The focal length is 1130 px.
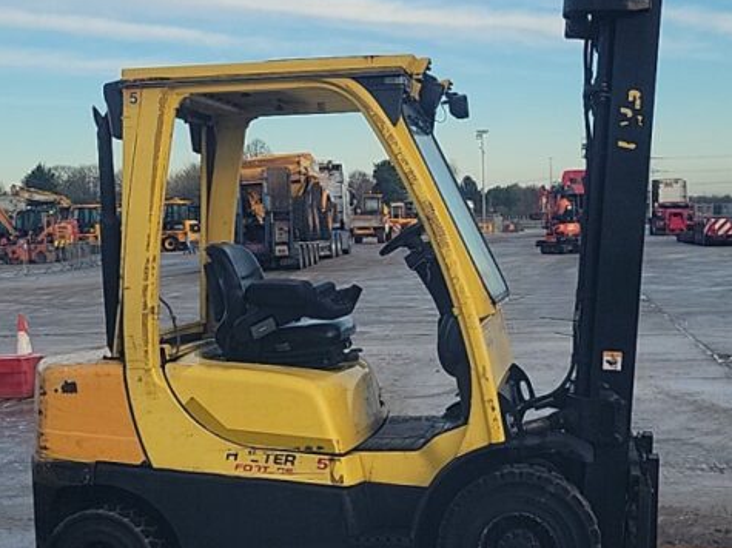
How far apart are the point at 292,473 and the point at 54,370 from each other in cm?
115

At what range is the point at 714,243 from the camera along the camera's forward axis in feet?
150

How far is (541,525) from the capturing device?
4598 mm

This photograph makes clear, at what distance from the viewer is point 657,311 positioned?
775 inches

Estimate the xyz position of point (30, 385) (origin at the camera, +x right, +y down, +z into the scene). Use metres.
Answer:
(-3.63, 1.21, 12.50)

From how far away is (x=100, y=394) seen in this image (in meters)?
4.96

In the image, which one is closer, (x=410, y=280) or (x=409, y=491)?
(x=409, y=491)

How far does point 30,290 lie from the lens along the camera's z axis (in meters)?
32.7

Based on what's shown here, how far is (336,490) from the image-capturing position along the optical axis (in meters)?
4.82

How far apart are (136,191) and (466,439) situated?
5.76 feet

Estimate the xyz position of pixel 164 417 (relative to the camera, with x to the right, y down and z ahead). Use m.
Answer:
(-0.87, 0.62, 4.92)

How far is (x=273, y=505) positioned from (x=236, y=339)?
0.76m

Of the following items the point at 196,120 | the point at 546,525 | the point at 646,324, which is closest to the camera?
the point at 546,525

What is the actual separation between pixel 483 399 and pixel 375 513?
70 cm

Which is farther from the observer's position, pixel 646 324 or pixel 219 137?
pixel 646 324

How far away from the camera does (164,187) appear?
16.3ft

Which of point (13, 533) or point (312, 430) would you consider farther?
point (13, 533)

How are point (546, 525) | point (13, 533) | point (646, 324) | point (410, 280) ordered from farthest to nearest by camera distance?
point (410, 280)
point (646, 324)
point (13, 533)
point (546, 525)

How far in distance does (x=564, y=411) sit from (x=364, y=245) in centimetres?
5729

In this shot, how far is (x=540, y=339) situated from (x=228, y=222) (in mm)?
10703

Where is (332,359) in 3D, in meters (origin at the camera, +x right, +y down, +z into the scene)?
(-0.15, 0.39, 5.13)

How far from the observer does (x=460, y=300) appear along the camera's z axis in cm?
465

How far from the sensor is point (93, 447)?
5011 millimetres
